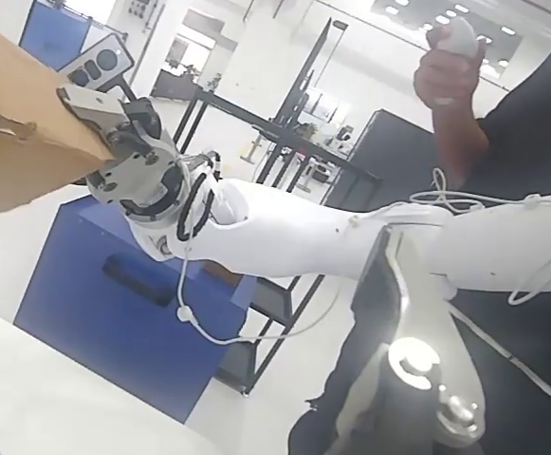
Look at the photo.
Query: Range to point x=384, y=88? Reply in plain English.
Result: The range from the camera to point x=384, y=88 is 6.67 m.
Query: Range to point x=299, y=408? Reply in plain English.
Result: The range from the camera to point x=299, y=408 is 2.24 m.
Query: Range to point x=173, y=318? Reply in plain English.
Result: The range from the camera to point x=173, y=318 is 0.81 m.
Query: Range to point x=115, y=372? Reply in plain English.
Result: The range from the camera to point x=115, y=372 is 0.83 m.
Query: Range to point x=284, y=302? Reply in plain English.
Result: The range from the camera to point x=284, y=302 is 2.16 m.
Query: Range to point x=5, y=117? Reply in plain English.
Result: The range from the camera to point x=5, y=117 is 0.17 m.
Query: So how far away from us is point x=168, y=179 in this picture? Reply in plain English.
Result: From where the picture was taken, point x=168, y=179 is about 0.37 m away.
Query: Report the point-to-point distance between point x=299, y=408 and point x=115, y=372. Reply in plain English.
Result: Point x=299, y=408 and point x=115, y=372 are 1.58 m apart.
